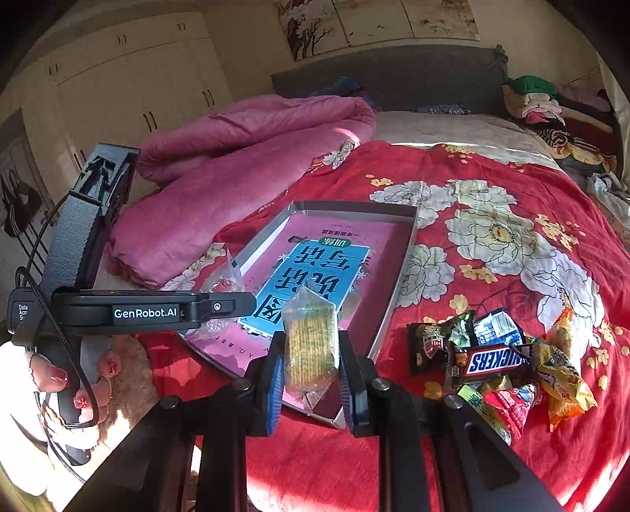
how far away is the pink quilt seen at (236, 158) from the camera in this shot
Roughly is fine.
~25 inches.
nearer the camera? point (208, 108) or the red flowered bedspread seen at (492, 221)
The red flowered bedspread seen at (492, 221).
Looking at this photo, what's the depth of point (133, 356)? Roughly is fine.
~10 inches.
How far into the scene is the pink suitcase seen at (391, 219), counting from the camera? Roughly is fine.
Not found.
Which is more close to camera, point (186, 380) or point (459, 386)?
Point (459, 386).
